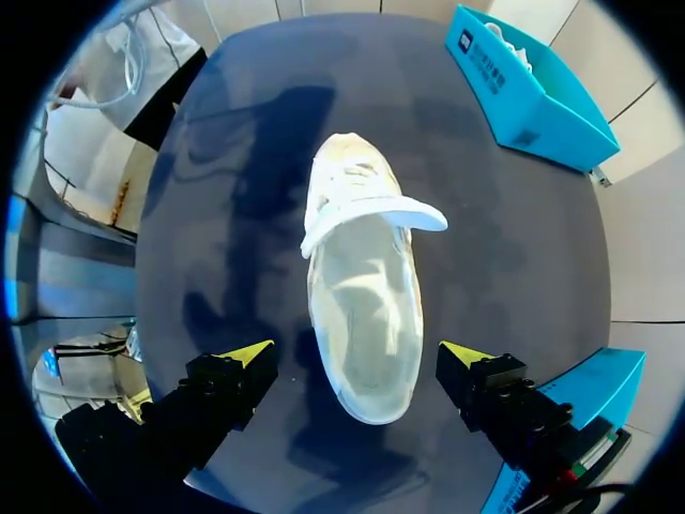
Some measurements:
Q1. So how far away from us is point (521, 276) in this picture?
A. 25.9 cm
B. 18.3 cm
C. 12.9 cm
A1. A. 25.9 cm

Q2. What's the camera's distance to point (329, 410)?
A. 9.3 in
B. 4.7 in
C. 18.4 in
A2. A. 9.3 in

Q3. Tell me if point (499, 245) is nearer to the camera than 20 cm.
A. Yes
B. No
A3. B. No

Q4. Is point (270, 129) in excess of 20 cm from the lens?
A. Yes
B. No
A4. A. Yes

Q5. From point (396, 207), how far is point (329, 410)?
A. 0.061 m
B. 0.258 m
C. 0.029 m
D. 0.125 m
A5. B. 0.258 m

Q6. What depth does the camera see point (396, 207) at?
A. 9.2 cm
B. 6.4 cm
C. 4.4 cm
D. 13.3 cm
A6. A. 9.2 cm

